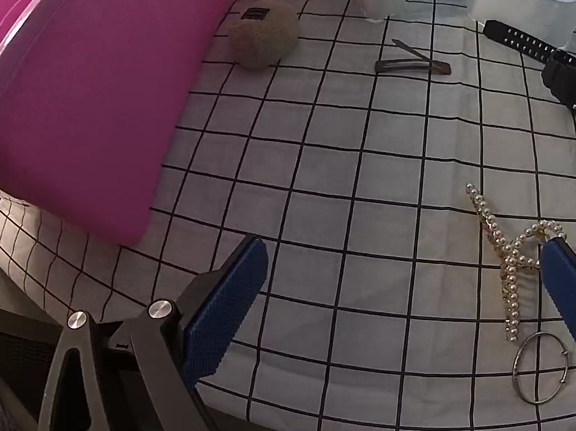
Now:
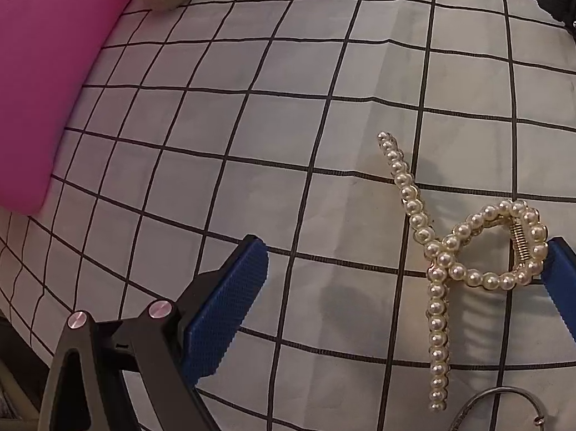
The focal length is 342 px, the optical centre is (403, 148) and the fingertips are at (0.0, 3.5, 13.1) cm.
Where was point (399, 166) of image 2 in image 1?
[483, 204]
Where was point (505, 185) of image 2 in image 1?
[534, 213]
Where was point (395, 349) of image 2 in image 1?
[481, 313]
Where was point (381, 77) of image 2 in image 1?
[456, 145]
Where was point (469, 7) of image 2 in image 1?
[504, 91]
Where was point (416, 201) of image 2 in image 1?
[496, 223]
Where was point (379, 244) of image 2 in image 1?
[469, 250]
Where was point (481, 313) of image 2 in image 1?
[526, 287]
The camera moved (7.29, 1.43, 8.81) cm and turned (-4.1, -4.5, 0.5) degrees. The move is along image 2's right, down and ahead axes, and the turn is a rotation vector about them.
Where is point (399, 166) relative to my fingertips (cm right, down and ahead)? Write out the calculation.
Match in image 1: (483, 204)
Lens distortion: small
With the camera's turn undone = (483, 204) rotated by (4.1, 4.5, -0.5) degrees = (511, 179)
Shift in x = 511 − 399 = 112 px
Pixels from centre = 511 − 403 = 108 px
Depth = (focal length × move right − pixels from centre × move ahead) ÷ shift = (342 × 7.29 − 108 × 8.81) ÷ 112 = (2493.18 − 951.48) ÷ 112 = 1541.7 ÷ 112 = 13.8 cm
Right of the camera = (x − centre x) × depth ÷ focal length = (399 − 403) × 13.8 ÷ 342 = -0.2 cm
Down from the camera = (y − centre y) × depth ÷ focal length = (166 − 148) × 13.8 ÷ 342 = 0.7 cm
Offset = (right, down, depth) − fingertips = (-0.2, 0.7, 13.8) − (0.0, 3.5, 13.1) = (-0.2, -2.8, 0.7) cm
Between the fingers? no
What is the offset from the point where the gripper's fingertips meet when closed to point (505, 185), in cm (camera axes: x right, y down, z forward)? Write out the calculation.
Match in image 1: (534, 213)
Lens distortion: too large to triangulate
Estimated depth ≈ 15.1 cm
Right of the camera ≈ 4.7 cm
Down from the camera ≈ 1.7 cm
Offset = (right, down, depth) − fingertips = (4.7, 1.7, 15.1) − (0.0, 3.5, 13.1) = (4.7, -1.8, 2.0) cm
Between the fingers? no
